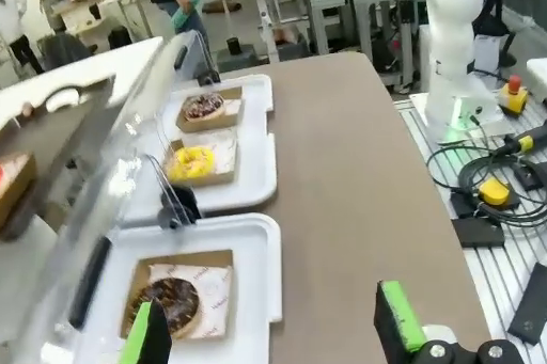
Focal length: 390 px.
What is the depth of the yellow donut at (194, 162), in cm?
73.4
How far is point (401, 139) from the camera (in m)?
0.661
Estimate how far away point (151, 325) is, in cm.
12.5
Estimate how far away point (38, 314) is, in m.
0.334
